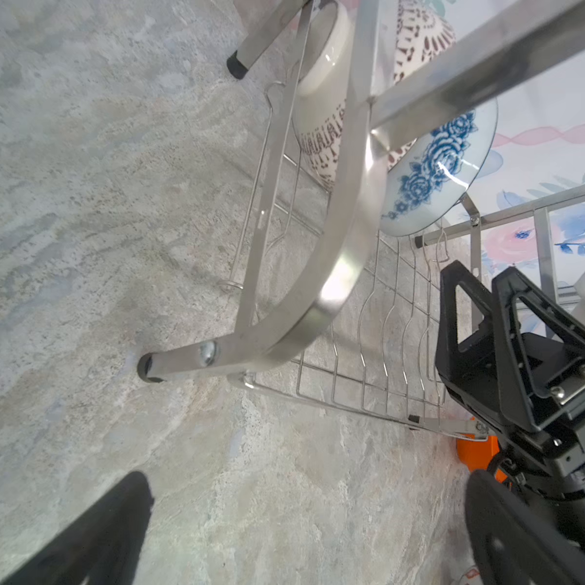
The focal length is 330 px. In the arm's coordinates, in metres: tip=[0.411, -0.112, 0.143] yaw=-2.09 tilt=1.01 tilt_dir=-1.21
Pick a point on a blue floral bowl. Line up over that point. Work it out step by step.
Blue floral bowl: at (431, 177)
Going straight down, the gripper lands at: (147, 438)
Gap right in the image ≈ 0.113 m
Gap up in the image ≈ 0.146 m
Image right, in the arm's axes = (cos(yaw), sin(yaw)) = (cos(-2.09), sin(-2.09)) = (-0.496, -0.868)
Image up, in the arm's axes = (-sin(yaw), cos(yaw)) = (0.868, -0.496)
Move = gap right · image right + gap up · image up = 0.113 · (-0.496, -0.868) + 0.146 · (0.868, -0.496) = (0.071, -0.170) m
Goal = tip + move = (0.411, -0.112) + (0.071, -0.170) = (0.482, -0.282) m
Distance to move = √(0.071² + (-0.170)²) = 0.184 m
Lined up before moving (within 0.02 m)? 0.184 ≥ 0.02, so no
